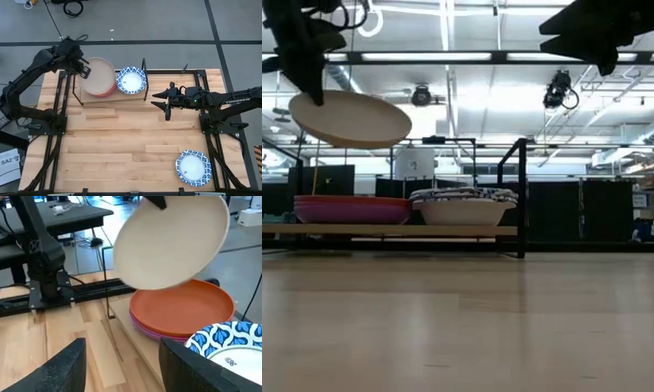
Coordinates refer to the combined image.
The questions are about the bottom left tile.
How far into the scene is the orange plate @ column 185, row 309, counting from the camera?
1. 29.6 cm 2. 48.5 cm
Answer:
2. 48.5 cm
Tell me whether the orange plate @ column 185, row 309 sits left of the fingers.
1. Yes 2. No
Answer:
2. No
